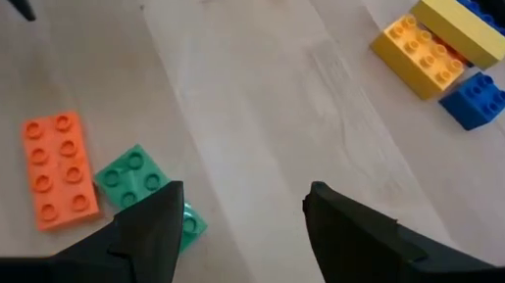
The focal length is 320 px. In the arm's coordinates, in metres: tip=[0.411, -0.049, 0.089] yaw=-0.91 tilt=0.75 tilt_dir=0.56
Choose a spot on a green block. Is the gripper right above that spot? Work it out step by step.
Green block: at (136, 183)
Where the gripper would land: (217, 225)
Offset right in the picture ≈ -0.048 m
Offset up in the picture ≈ 0.020 m
Picture right, in the arm's axes = (cos(yaw), sin(yaw)) = (cos(-0.91), sin(-0.91)) = (0.614, -0.790)
Picture up, in the arm's axes = (-sin(yaw), cos(yaw)) = (0.790, 0.614)
Move = offset right * picture right + offset up * picture up = -0.048 * (0.614, -0.790) + 0.020 * (0.790, 0.614) = (-0.014, 0.050) m
New position = tip + move = (0.411, -0.049) + (-0.014, 0.050) = (0.397, 0.001) m
Length of the move = sqrt((-0.014)^2 + 0.050^2) = 0.052 m
Lined up (within 0.02 m)? 0.052 >= 0.02, so no
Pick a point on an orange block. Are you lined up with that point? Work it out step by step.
Orange block: at (57, 170)
Where the gripper would land: (217, 225)
Offset right in the picture ≈ -0.091 m
Offset up in the picture ≈ 0.024 m
Picture right, in the arm's axes = (cos(yaw), sin(yaw)) = (cos(-0.91), sin(-0.91)) = (0.614, -0.790)
Picture up, in the arm's axes = (-sin(yaw), cos(yaw)) = (0.790, 0.614)
Move = offset right * picture right + offset up * picture up = -0.091 * (0.614, -0.790) + 0.024 * (0.790, 0.614) = (-0.037, 0.087) m
New position = tip + move = (0.411, -0.049) + (-0.037, 0.087) = (0.374, 0.038) m
Length of the move = sqrt((-0.037)^2 + 0.087^2) = 0.095 m
Lined up (within 0.02 m)? 0.095 >= 0.02, so no
